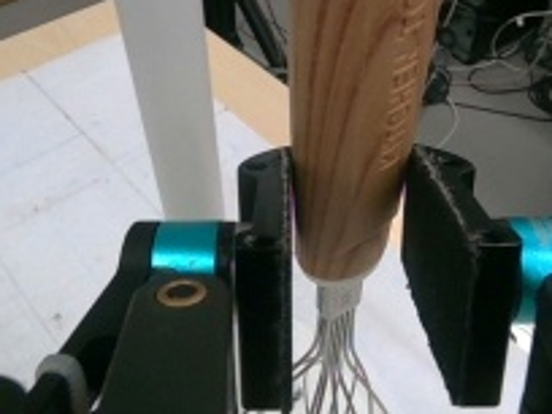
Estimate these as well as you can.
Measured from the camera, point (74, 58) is 664 mm away.
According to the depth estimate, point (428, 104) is 1624 mm from the camera.
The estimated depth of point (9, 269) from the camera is 484 mm.
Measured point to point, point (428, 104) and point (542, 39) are 387 mm apart.
